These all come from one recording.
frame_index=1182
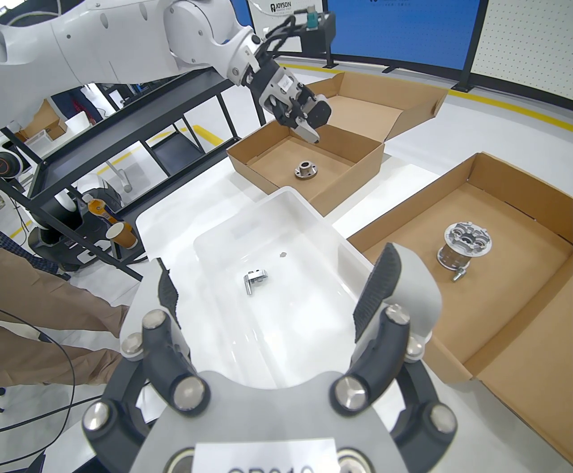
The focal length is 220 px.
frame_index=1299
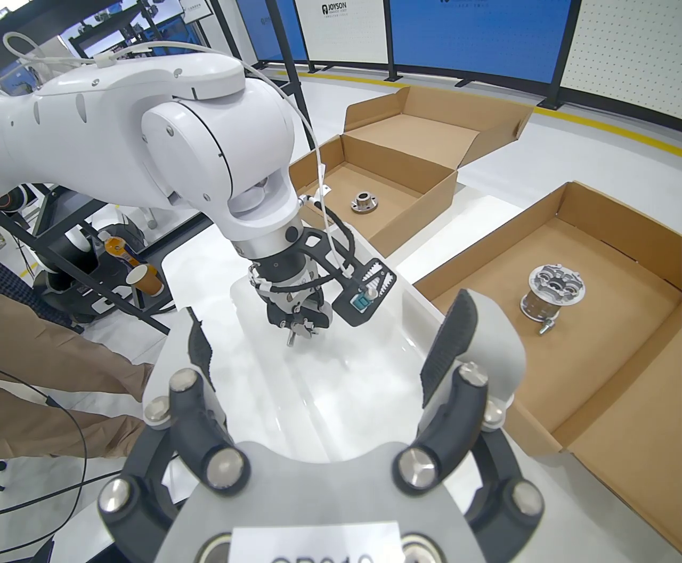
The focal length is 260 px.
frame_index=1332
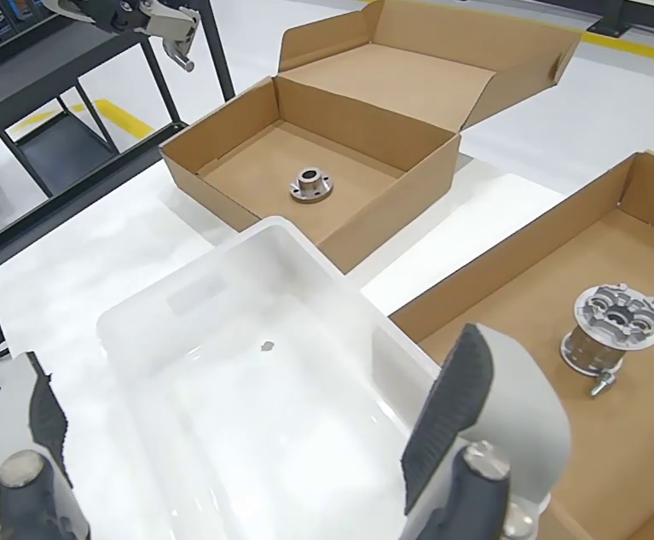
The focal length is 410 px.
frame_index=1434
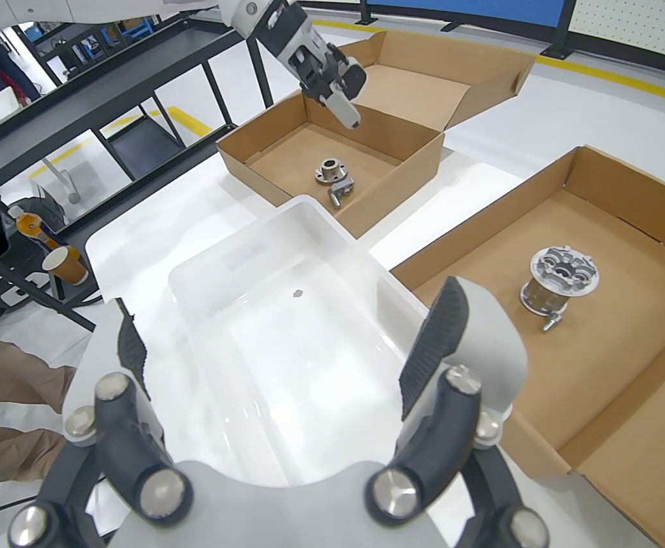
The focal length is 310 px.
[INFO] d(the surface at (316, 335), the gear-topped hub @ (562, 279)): 254mm.
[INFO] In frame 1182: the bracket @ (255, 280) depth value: 386mm.
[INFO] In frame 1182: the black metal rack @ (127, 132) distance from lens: 714mm.
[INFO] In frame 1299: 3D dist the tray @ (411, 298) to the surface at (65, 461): 1791mm.
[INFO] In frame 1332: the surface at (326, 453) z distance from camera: 325mm.
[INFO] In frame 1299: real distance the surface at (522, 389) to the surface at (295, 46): 3808mm.
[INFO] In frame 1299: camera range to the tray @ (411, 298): 296mm.
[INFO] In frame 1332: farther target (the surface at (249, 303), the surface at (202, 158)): The surface at (202, 158).
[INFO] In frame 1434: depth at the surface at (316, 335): 369mm.
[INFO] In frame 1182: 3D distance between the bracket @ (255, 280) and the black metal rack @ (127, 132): 724mm.
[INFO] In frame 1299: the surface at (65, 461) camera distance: 1102mm.
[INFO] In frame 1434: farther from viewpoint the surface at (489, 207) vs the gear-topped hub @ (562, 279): The surface at (489, 207).
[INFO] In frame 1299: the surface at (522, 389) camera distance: 284mm.
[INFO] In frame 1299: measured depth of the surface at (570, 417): 254mm.
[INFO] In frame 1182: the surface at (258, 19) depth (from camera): 2364mm.
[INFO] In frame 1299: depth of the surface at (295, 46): 2798mm.
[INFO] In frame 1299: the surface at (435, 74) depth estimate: 1873mm.
